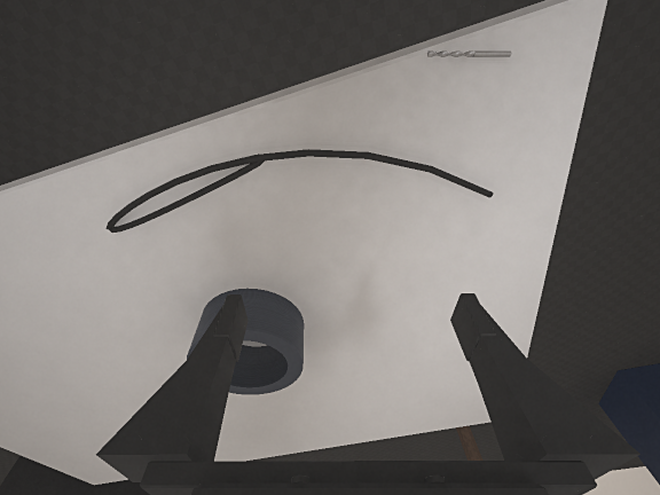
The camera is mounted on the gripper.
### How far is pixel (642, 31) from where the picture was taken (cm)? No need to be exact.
Estimated at 92 centimetres.

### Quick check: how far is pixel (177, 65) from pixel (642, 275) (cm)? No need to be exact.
Just about 221 centimetres.

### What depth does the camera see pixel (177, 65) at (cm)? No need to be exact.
I'd say 90 centimetres.

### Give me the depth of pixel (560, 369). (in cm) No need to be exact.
203 centimetres or so.

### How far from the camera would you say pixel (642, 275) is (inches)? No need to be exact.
It's about 61 inches away.

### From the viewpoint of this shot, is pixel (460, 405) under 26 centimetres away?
No.

